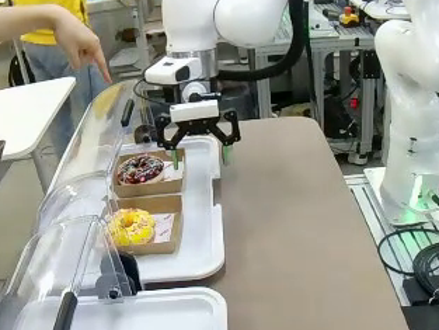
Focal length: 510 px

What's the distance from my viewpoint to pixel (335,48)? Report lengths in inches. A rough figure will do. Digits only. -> 100
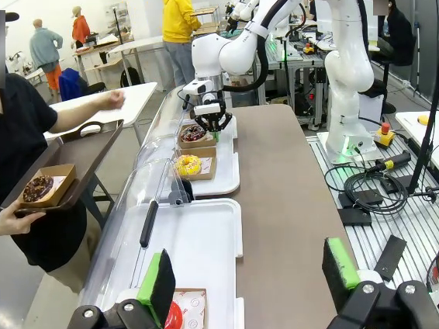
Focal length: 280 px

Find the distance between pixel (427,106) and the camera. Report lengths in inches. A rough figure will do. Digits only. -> 113
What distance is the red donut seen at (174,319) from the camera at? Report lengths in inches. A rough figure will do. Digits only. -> 18
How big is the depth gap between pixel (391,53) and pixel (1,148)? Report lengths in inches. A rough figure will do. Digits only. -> 58
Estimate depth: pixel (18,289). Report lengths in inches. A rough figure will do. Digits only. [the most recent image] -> 60
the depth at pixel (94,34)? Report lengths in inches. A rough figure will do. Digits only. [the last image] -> 151
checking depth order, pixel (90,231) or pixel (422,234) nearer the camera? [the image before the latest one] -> pixel (90,231)
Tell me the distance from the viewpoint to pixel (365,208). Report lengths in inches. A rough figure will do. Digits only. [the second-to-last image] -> 44
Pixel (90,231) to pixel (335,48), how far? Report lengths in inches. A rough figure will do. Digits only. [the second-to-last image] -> 86
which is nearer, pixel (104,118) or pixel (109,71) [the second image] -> pixel (104,118)
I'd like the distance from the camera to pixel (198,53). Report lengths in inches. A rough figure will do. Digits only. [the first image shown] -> 33
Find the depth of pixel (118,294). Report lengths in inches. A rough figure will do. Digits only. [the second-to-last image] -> 27
